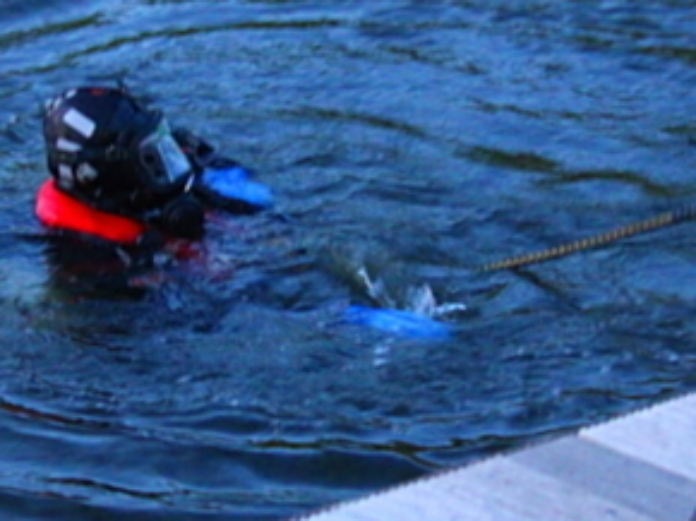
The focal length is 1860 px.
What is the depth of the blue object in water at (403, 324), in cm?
639.5
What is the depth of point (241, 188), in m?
7.199
